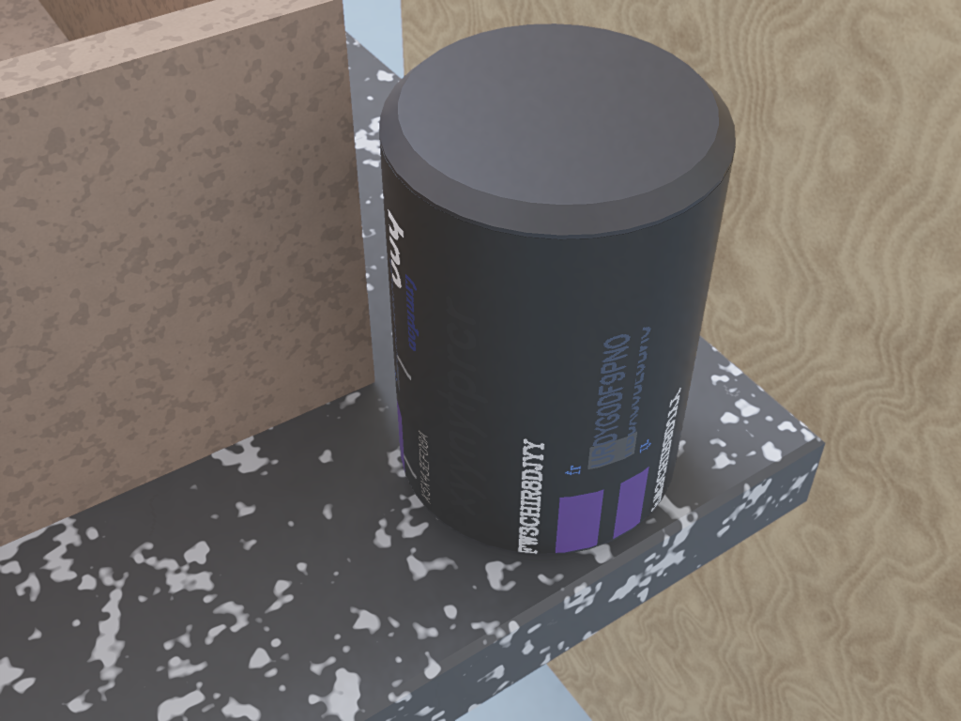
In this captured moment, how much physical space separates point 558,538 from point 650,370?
0.182 ft

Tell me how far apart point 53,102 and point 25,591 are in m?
0.124

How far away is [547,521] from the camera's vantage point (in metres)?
0.285

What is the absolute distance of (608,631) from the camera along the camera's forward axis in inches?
45.11

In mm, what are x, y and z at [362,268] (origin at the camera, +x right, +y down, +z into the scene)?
(-31, -24, 310)

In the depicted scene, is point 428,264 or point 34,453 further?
point 34,453

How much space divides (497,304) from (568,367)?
0.072 feet

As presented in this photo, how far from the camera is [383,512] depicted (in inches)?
12.16

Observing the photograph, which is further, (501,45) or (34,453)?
(34,453)

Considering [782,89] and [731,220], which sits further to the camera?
[731,220]

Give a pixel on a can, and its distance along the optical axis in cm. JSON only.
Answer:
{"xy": [548, 277], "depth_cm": 23.0}

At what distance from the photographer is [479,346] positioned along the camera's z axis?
24.8 centimetres

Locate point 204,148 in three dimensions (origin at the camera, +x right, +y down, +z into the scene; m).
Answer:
(-0.061, -0.046, 0.261)

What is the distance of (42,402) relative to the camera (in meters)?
0.279

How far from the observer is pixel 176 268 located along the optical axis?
10.90 inches

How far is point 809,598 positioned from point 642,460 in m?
0.601

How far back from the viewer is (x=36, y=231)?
250 millimetres

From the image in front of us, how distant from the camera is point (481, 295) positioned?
0.779ft
